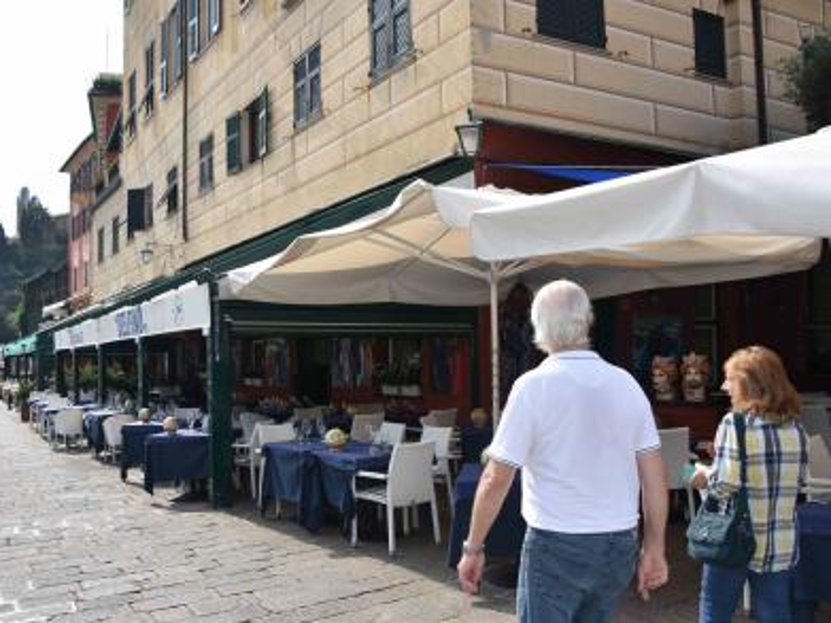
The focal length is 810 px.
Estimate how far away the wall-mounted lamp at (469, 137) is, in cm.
875.0
